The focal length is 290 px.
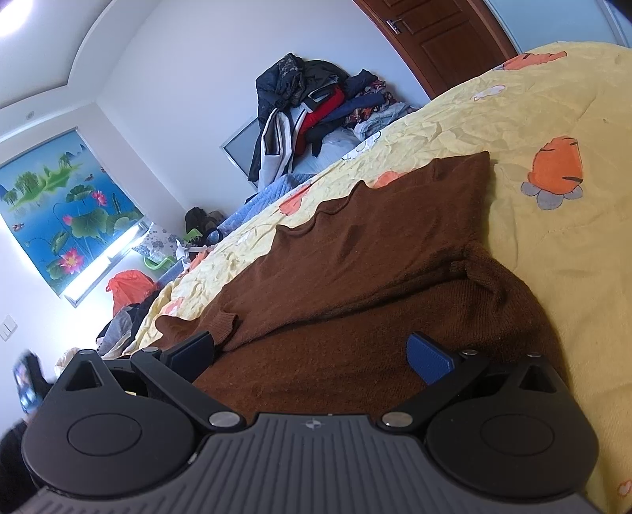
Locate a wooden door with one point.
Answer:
(434,35)

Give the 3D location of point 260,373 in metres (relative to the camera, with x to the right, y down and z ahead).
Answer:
(-0.039, 0.081, 0.210)

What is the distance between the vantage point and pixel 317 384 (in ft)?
0.51

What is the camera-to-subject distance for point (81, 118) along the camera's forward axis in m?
2.21

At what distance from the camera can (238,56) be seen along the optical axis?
1.98 meters

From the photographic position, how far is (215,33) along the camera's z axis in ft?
6.12

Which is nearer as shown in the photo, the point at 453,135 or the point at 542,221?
the point at 542,221

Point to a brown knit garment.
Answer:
(355,253)

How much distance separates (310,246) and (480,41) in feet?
8.02

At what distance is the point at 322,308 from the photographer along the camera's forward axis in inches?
8.34

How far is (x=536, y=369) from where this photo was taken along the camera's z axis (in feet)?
0.22

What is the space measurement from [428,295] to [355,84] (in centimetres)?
203.7

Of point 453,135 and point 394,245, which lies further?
point 453,135

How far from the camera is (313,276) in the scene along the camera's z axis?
0.27m

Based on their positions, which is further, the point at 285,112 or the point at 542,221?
the point at 285,112

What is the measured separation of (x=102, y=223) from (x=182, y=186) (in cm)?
98.4

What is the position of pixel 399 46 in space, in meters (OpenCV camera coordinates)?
(0.664, -1.662, 1.709)

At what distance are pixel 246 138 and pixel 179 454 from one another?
2684 mm

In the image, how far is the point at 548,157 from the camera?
156 millimetres
